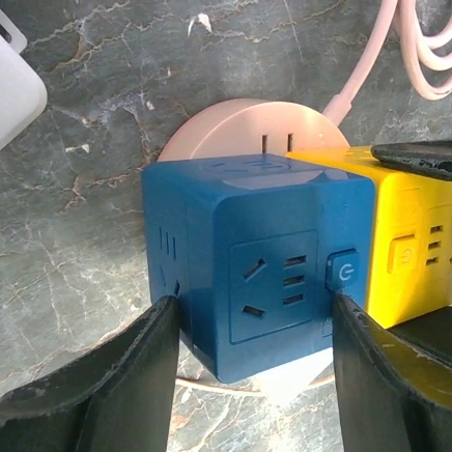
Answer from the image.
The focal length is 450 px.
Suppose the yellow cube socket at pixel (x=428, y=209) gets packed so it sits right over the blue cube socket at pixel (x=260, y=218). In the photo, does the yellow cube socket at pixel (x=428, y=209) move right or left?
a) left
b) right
a)

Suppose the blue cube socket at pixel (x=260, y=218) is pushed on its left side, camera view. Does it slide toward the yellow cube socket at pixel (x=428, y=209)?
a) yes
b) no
a)

